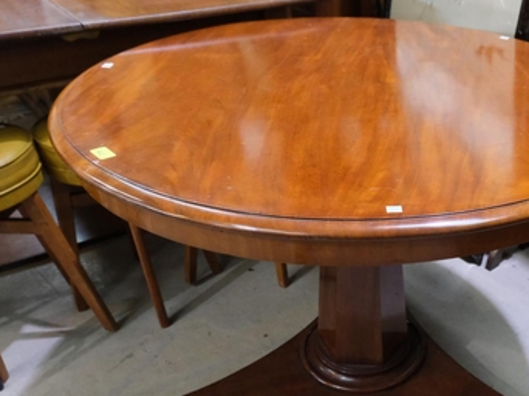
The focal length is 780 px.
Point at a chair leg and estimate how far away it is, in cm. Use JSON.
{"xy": [65, 257], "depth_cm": 183.0}
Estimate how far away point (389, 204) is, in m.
1.144
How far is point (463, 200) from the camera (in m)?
1.154
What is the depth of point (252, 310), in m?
2.039
